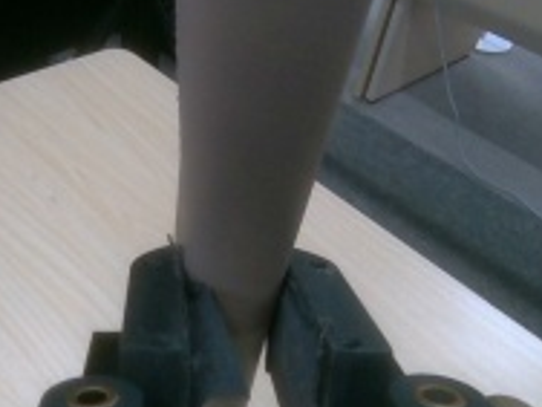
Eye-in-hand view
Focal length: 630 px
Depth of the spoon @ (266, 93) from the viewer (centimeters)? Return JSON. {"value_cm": 7.0}
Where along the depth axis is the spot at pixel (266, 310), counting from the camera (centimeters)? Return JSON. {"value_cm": 10.1}
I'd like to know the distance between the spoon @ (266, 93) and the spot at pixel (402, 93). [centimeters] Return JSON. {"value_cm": 216.8}
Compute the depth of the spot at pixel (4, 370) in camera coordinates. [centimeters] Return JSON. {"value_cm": 38.0}
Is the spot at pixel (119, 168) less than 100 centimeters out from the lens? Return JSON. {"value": true}
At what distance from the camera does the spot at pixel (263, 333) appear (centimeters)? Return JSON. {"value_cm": 11.0}
